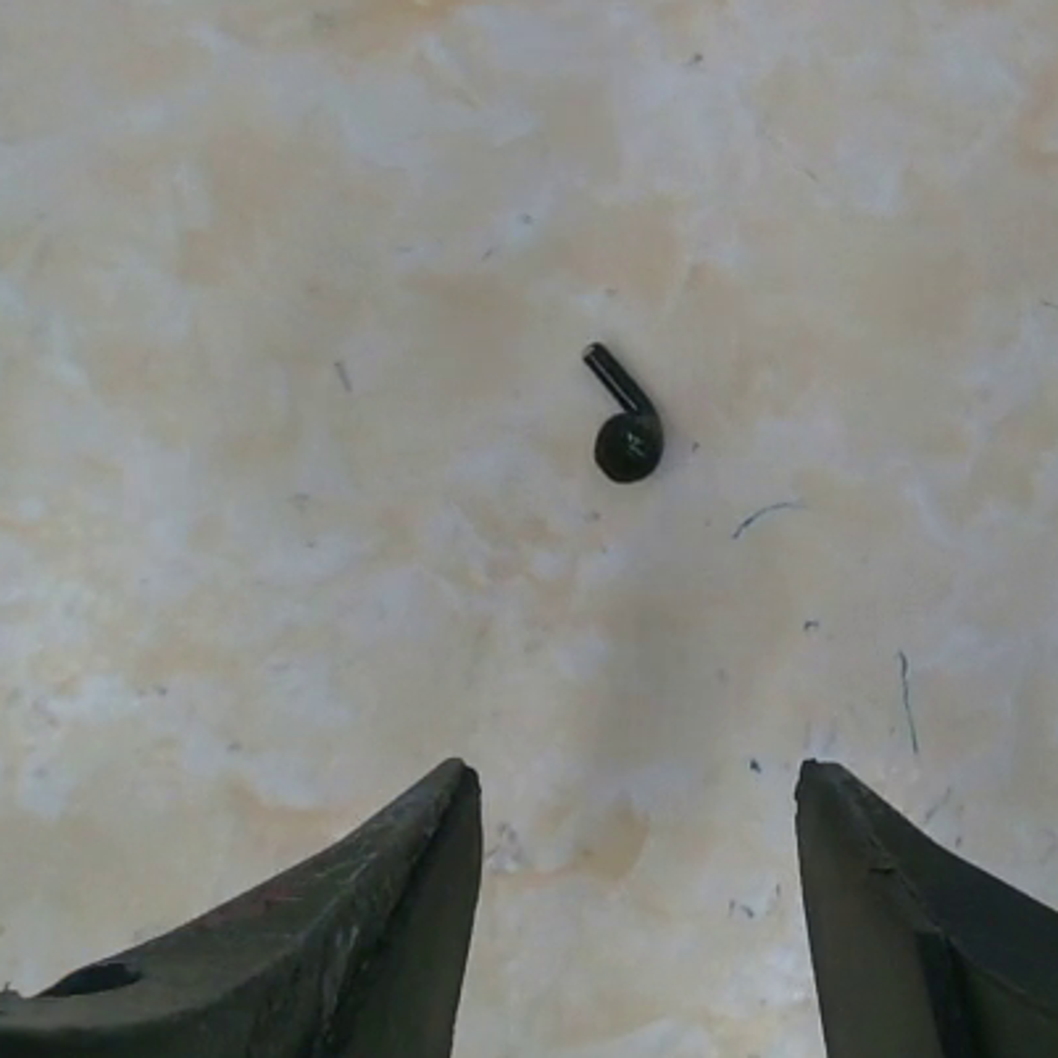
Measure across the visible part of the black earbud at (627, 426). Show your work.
True size: about 2.8 cm
Edges: (619, 361), (635, 481)
Size in the image = sqrt((635 - 619)^2 + (481 - 361)^2) = 121 px
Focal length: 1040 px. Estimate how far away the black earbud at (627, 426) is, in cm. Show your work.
Depth = focal length * true size / size in the image = 1040 * 2.8 / 121 = 24.1 cm
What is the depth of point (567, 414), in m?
0.241
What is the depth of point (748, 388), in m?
0.241
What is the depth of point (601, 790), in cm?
24.3
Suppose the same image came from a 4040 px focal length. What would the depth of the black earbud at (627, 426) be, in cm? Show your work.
Depth = focal length * true size / size in the image = 4040 * 2.8 / 121 = 93.5 cm
